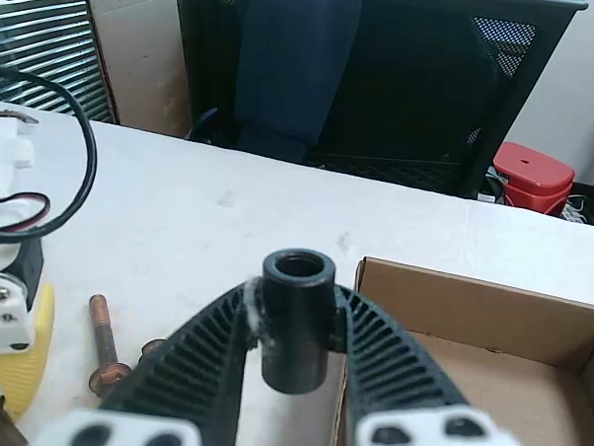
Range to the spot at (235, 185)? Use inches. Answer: approximately 16.9 in
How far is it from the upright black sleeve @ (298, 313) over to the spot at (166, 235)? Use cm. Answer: approximately 25.8 cm
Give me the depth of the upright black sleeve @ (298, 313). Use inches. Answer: approximately 4.5 in
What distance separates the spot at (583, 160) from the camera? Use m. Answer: approximately 2.413 m
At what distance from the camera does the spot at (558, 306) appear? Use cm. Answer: approximately 26.3 cm
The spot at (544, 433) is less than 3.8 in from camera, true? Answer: no
